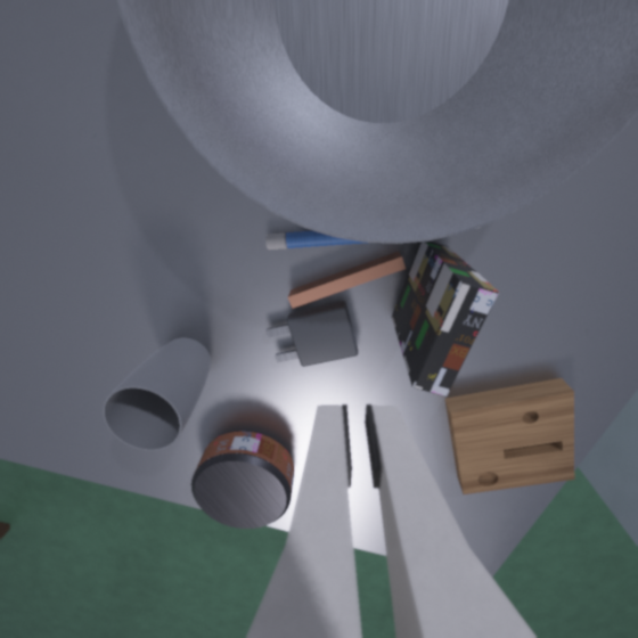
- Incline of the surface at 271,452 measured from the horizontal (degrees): 90
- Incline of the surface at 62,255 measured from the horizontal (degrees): 0
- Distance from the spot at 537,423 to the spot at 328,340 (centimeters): 17.2
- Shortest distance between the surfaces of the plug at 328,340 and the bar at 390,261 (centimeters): 0.8
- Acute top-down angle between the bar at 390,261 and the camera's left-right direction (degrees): 21
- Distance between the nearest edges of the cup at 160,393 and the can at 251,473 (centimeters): 5.1
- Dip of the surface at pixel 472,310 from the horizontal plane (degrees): 0
